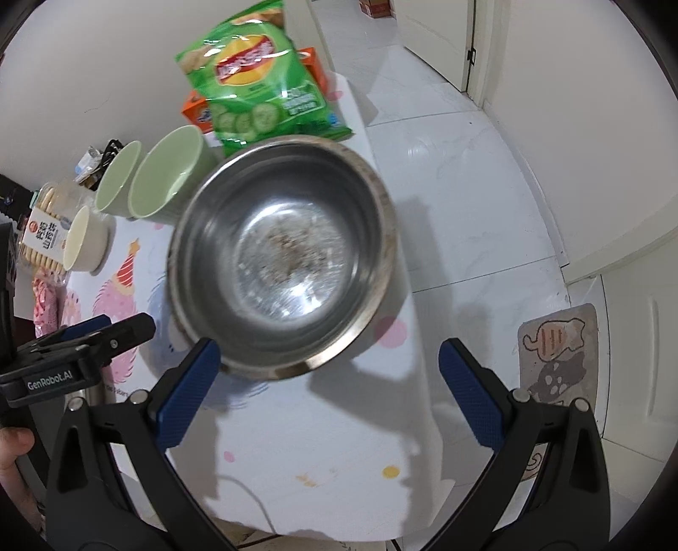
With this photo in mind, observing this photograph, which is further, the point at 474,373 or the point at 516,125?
the point at 516,125

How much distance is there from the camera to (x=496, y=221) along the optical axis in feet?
2.779

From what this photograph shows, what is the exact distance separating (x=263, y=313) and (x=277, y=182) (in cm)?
11.5

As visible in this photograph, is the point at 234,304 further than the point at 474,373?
Yes

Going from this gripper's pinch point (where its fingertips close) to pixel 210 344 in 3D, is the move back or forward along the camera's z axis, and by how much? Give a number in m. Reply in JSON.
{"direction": "back", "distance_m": 0.033}

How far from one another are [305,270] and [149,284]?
0.207 m

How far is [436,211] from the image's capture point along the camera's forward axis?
0.919 metres

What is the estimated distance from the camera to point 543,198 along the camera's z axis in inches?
29.63

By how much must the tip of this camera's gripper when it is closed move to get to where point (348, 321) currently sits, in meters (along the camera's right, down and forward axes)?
(0.011, -0.005, 0.017)

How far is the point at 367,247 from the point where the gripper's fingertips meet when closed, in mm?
75

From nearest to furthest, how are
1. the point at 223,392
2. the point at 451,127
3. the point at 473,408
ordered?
the point at 473,408 → the point at 223,392 → the point at 451,127

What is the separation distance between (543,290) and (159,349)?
1.112 meters

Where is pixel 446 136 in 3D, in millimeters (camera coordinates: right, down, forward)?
(538, -587, 987)

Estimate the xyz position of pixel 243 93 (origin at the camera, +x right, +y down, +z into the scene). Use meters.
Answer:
(-0.078, -0.158, 0.192)

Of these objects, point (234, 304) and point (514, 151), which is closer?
point (234, 304)

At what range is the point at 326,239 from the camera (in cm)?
21.8

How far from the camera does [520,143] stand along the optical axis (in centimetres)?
79.1

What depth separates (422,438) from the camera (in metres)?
0.158

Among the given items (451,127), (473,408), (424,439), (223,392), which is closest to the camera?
(473,408)

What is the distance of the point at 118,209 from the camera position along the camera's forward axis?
269mm

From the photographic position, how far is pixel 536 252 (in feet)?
2.524

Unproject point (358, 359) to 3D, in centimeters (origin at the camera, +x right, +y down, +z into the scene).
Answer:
(2.3, 7.0, 18.7)

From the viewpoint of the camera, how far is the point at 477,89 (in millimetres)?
909

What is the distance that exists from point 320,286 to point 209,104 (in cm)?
20.5

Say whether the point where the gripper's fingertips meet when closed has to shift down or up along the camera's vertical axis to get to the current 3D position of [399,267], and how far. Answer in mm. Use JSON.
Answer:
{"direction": "up", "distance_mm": 36}

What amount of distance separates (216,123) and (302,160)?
107 millimetres

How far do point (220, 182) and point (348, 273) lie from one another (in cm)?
13.8
